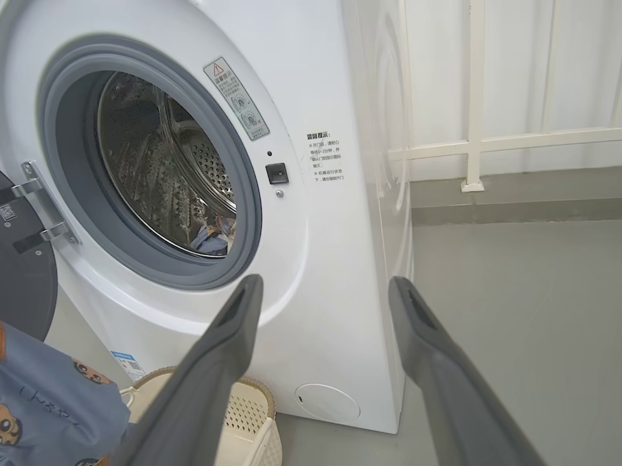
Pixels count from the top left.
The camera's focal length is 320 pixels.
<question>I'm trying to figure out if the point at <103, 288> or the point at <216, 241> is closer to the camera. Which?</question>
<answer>point at <103, 288></answer>
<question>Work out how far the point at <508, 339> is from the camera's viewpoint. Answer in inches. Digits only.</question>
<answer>23.5</answer>
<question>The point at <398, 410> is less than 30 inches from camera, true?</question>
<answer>yes</answer>
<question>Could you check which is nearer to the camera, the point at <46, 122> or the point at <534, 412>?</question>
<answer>point at <46, 122></answer>
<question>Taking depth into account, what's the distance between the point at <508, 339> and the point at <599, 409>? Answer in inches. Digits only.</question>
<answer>6.6</answer>
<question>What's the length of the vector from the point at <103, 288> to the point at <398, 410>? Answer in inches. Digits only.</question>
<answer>20.4</answer>
